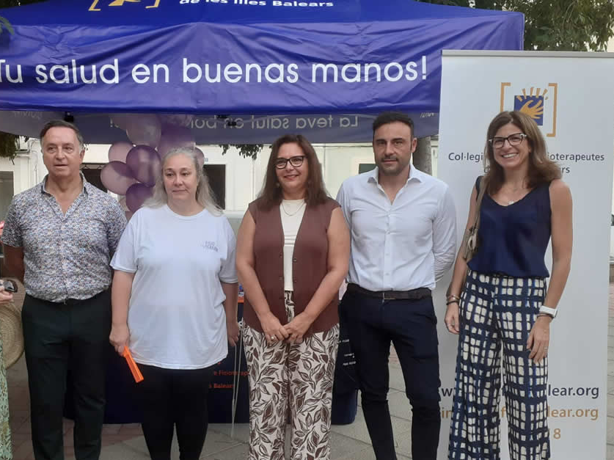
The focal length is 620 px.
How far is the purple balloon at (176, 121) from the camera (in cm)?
459.0
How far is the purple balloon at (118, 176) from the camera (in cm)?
450.8
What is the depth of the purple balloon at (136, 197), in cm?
445.3
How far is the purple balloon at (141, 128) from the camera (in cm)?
441.4
